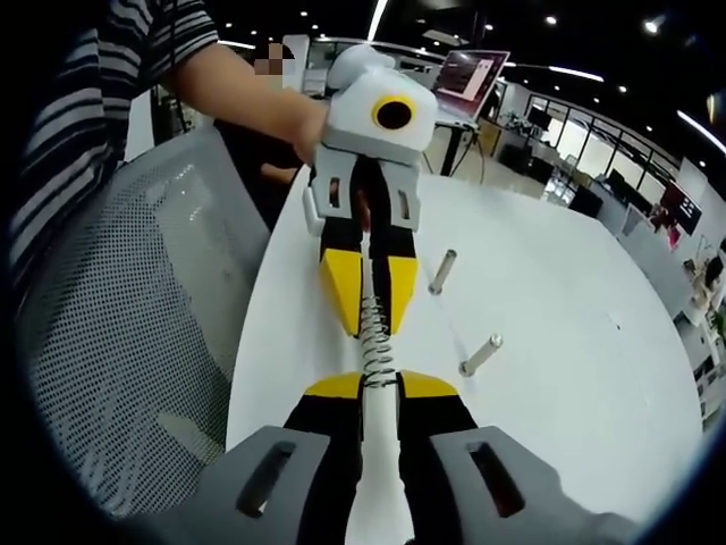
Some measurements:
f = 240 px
Query: Let me know the depth of point (383, 315). Roughly is fine. Tell me briefly.
Result: The camera is 13 centimetres from point (383, 315).
Query: Do you think point (471, 76) or point (242, 107) is closer to the camera? Tell me briefly.
Result: Pretty sure it's point (242, 107).
Query: Can you tell how far point (315, 447) is from the camera? Roughly is fine. Tell me briefly.
Result: The camera is 5 centimetres from point (315, 447).
